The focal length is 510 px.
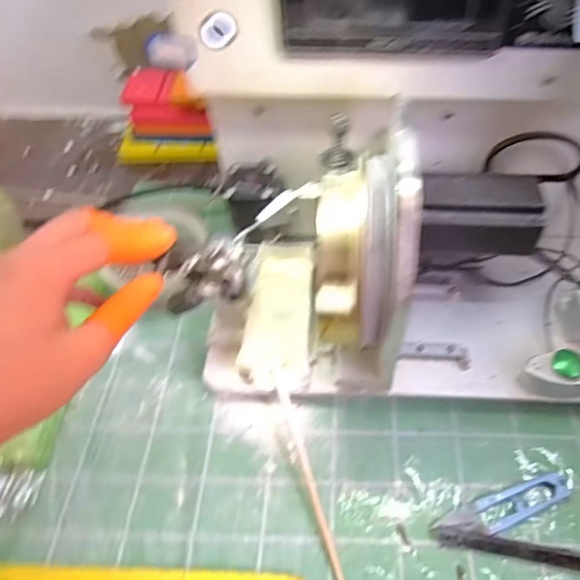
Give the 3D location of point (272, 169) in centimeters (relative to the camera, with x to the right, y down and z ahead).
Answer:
(-1.4, -10.3, 43.1)

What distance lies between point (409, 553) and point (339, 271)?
21.0 centimetres

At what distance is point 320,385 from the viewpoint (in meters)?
0.406

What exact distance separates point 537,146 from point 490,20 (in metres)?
0.142

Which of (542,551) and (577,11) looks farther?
(542,551)

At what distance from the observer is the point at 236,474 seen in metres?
0.388

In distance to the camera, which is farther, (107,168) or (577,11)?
(107,168)

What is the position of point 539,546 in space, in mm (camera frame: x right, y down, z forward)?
(168, 173, 331)

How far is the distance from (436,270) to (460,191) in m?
0.094

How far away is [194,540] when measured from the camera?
362 mm

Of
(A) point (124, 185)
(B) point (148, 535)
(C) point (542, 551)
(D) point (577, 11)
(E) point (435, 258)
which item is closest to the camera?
(D) point (577, 11)

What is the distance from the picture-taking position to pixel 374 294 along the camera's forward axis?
0.270 m

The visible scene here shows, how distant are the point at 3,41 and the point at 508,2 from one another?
0.595 meters

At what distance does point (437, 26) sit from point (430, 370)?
25.0 centimetres

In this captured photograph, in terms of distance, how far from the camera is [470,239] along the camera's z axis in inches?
16.76

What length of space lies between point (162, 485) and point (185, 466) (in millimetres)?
20

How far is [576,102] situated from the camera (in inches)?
13.18

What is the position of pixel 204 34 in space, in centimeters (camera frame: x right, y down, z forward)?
(-5.3, -16.1, 32.0)

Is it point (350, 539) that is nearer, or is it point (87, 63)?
point (350, 539)

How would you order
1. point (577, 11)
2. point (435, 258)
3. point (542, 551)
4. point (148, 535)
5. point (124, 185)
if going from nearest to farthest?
point (577, 11) → point (542, 551) → point (148, 535) → point (435, 258) → point (124, 185)

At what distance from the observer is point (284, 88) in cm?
34.8

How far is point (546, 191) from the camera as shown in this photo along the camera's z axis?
0.441 m

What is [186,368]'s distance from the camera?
17.54 inches
